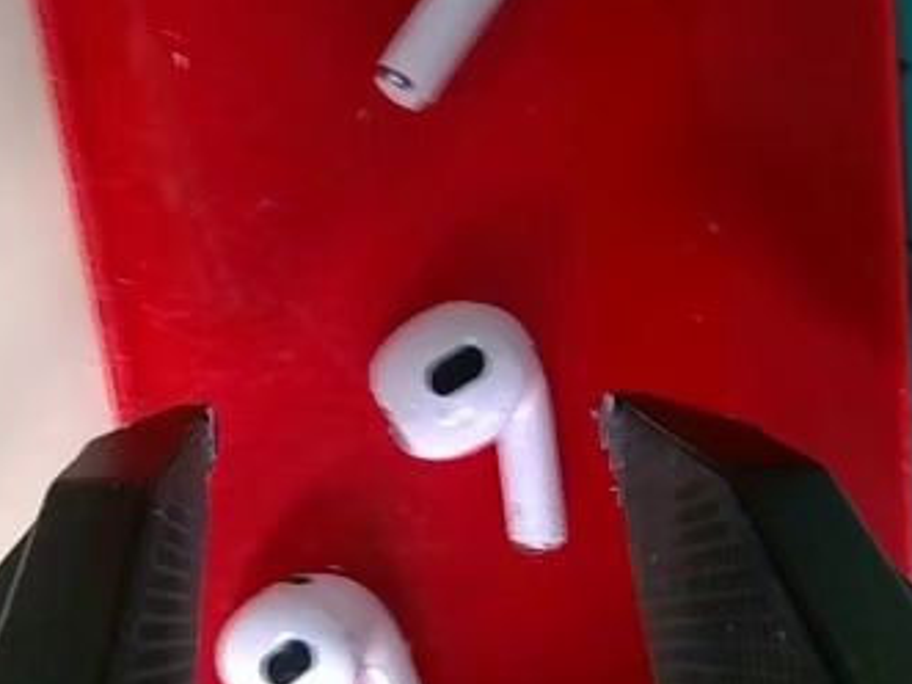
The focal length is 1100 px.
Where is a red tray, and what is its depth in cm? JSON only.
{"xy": [657, 164], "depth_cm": 12.4}
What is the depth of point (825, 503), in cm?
7.4
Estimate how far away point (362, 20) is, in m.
0.117
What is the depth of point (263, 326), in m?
0.123
